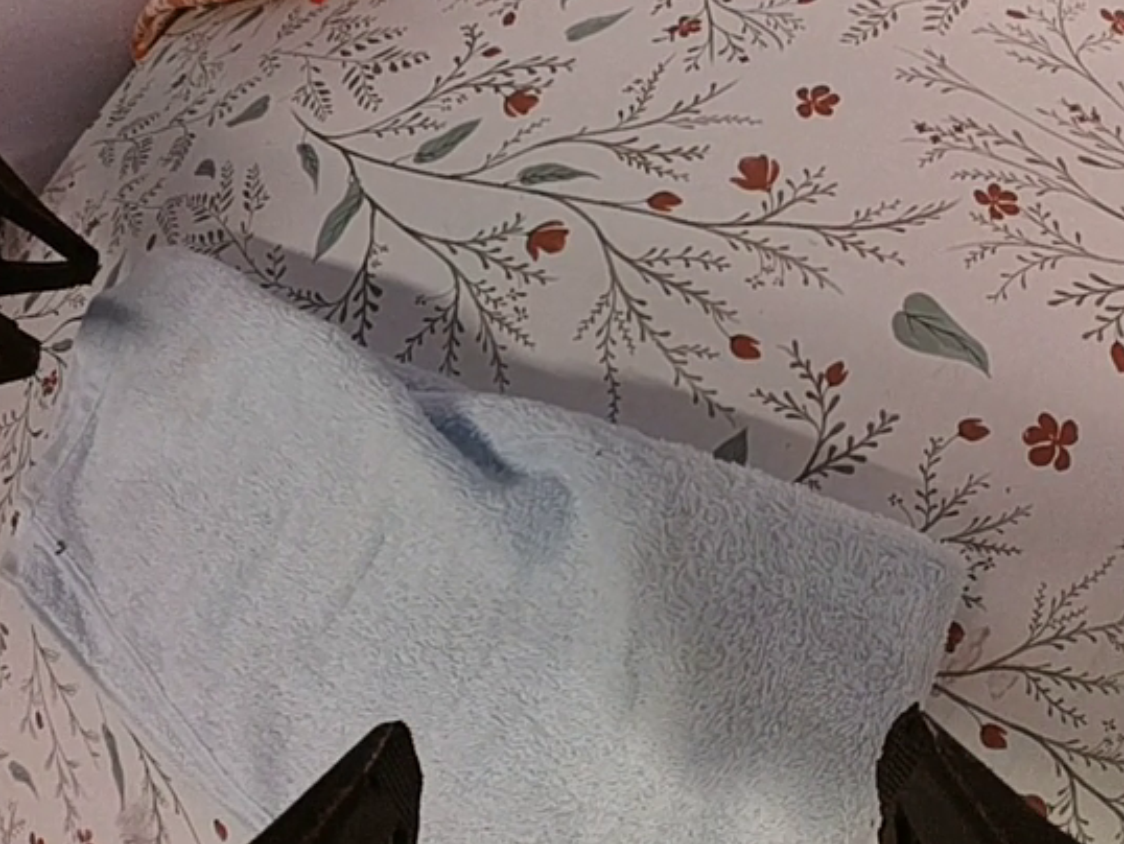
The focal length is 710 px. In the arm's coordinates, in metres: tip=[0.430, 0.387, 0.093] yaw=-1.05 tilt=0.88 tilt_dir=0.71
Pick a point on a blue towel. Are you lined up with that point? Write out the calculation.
Blue towel: pixel (648, 654)
Where the gripper would land if lowered vertically: (713, 733)
Offset right in the image ~ -0.014 m
Offset up in the image ~ 0.020 m
Image right, in the arm's axes = (cos(yaw), sin(yaw)) = (cos(-1.05), sin(-1.05)) = (0.498, -0.867)
Image up, in the arm's axes = (-sin(yaw), cos(yaw)) = (0.867, 0.498)
Move = offset right * image right + offset up * image up = -0.014 * (0.498, -0.867) + 0.020 * (0.867, 0.498) = (0.010, 0.022) m
New position = tip + move = (0.430, 0.387) + (0.010, 0.022) = (0.440, 0.409) m
Length of the move = sqrt(0.010**2 + 0.022**2) = 0.024 m
Lined up (within 0.02 m)? 0.024 >= 0.02, so no
